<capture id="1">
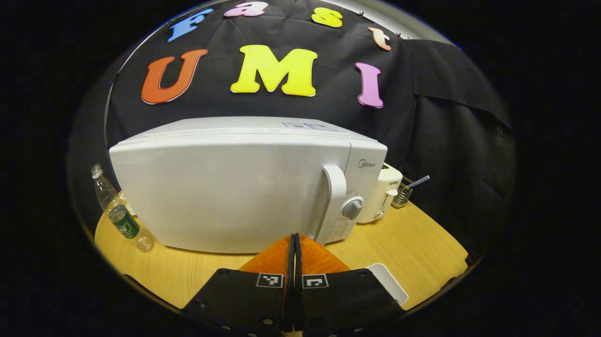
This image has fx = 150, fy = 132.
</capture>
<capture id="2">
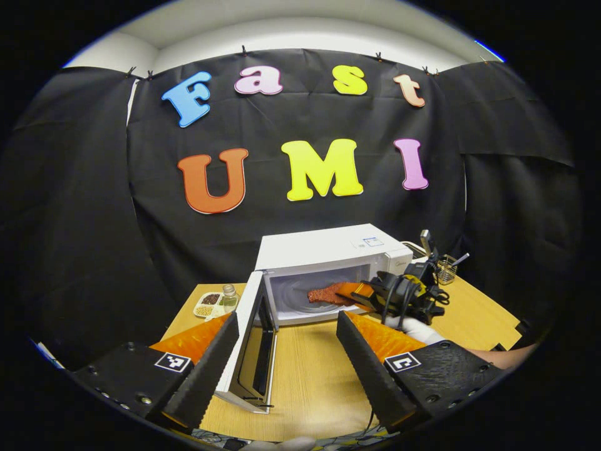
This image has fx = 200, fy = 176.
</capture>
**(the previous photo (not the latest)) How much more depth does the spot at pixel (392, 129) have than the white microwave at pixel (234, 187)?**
around 54 centimeters

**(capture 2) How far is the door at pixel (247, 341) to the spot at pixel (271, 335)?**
around 23 centimeters

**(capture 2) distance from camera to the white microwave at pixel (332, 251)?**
around 49 centimeters

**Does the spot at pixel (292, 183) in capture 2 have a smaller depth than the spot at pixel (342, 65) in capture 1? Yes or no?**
no

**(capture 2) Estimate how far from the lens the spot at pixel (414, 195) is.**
around 86 centimeters

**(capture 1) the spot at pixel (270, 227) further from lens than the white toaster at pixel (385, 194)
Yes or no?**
no

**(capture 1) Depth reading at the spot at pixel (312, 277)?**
around 6 centimeters

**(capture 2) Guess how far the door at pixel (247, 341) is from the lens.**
around 24 centimeters

